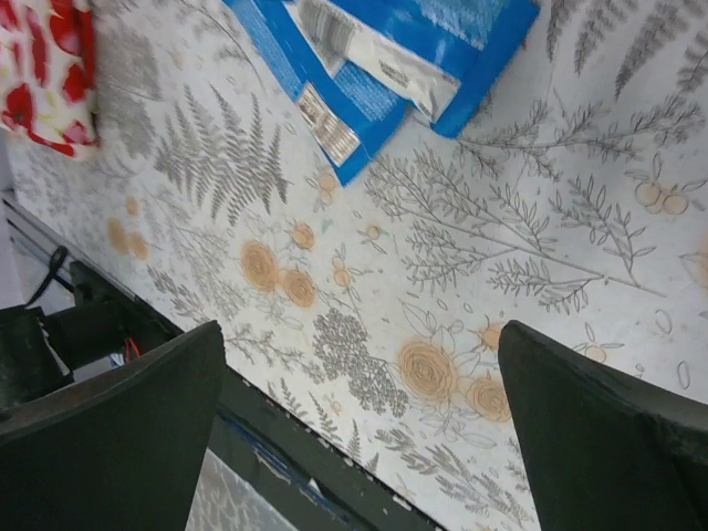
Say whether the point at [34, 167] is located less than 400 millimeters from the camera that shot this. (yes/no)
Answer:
No.
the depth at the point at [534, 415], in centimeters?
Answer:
11.6
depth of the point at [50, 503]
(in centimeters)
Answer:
6.7
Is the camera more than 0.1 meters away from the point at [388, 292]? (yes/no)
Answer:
Yes.
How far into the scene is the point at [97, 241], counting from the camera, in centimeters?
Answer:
51.6
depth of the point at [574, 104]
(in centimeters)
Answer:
19.3
